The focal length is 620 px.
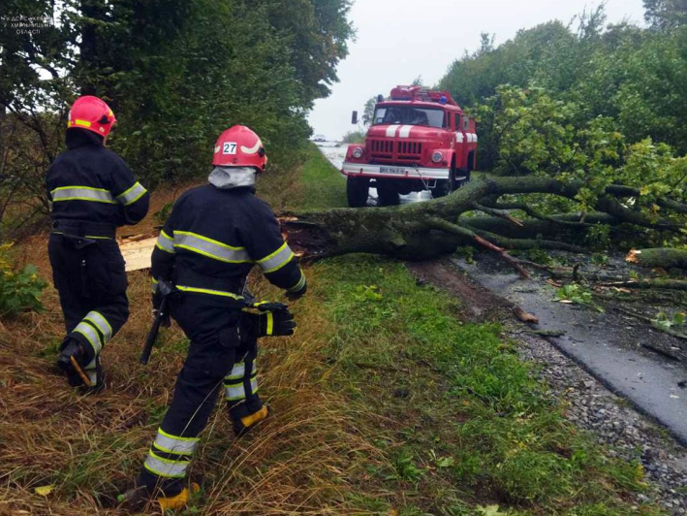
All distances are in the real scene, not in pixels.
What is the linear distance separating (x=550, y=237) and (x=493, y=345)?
405 cm

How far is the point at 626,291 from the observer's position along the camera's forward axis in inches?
267

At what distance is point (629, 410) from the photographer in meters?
4.15

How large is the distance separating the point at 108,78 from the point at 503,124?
18.3 feet

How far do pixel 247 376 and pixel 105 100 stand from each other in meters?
5.17

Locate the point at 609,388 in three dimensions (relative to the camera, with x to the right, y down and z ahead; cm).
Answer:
(192, 94, 449)

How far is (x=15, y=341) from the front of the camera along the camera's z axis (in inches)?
167

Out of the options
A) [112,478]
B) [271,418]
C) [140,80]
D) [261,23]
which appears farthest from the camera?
[261,23]

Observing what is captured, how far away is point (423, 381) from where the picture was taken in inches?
175

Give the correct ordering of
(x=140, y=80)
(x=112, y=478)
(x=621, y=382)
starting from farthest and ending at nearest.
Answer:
(x=140, y=80) > (x=621, y=382) > (x=112, y=478)

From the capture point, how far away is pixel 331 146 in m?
39.3

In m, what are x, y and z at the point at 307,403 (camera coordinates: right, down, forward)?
(-0.21, 0.85, 3.59)

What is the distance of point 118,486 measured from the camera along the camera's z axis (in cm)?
289

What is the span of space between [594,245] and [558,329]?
130 inches

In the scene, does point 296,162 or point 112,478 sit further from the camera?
point 296,162

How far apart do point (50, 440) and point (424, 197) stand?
12.0 m

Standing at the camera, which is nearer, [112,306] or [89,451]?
[89,451]

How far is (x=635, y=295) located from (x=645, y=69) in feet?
33.6

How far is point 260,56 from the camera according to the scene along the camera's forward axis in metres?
14.6

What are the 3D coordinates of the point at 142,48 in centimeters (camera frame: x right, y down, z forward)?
(-260, -272, 799)

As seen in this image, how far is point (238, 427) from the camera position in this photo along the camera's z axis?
332cm

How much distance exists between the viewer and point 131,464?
3.01m

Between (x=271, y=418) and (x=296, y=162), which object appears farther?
(x=296, y=162)
